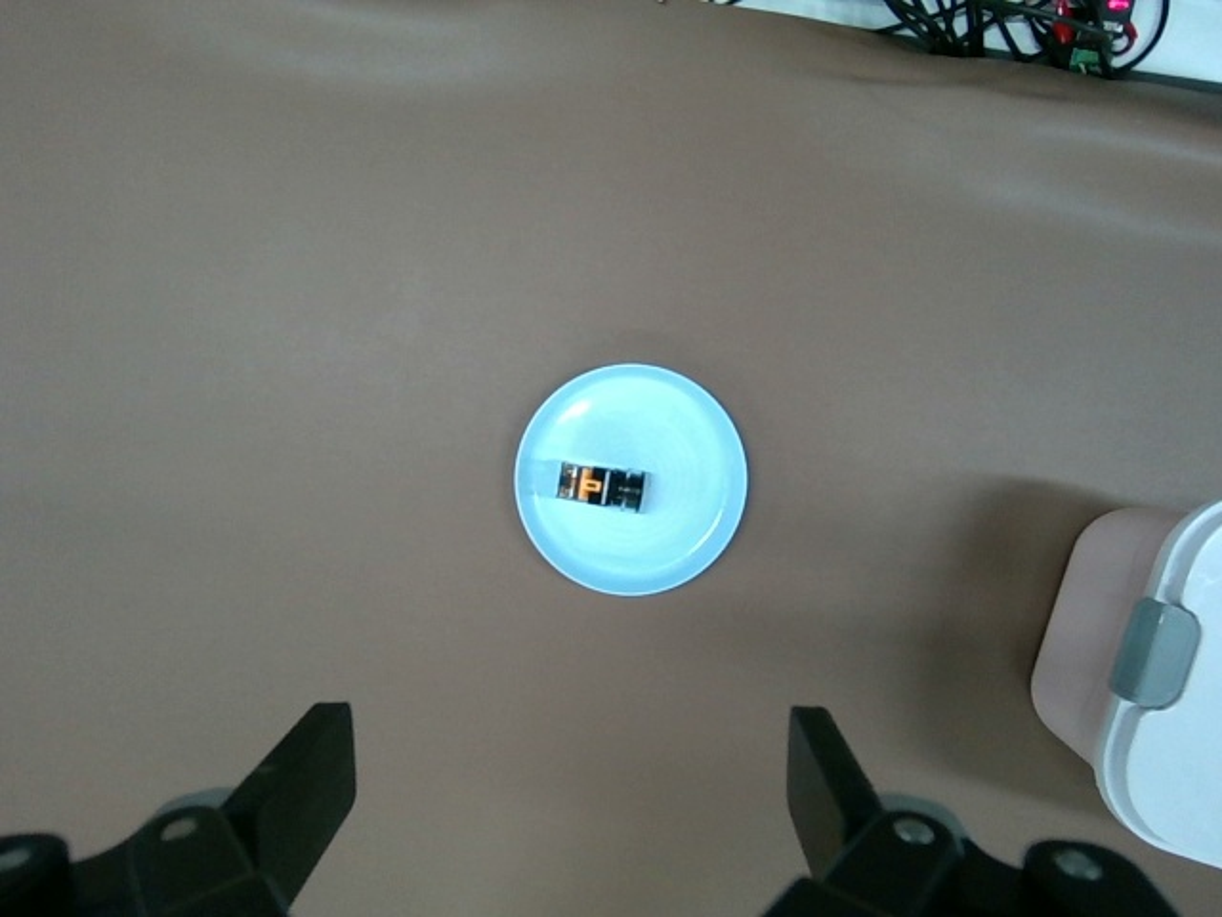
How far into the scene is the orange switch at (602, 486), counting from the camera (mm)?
575mm
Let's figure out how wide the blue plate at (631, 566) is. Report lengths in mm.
188mm
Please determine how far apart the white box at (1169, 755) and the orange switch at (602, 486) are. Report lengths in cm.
41.0cm
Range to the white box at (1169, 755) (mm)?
458mm
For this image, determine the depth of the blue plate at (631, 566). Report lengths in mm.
610mm
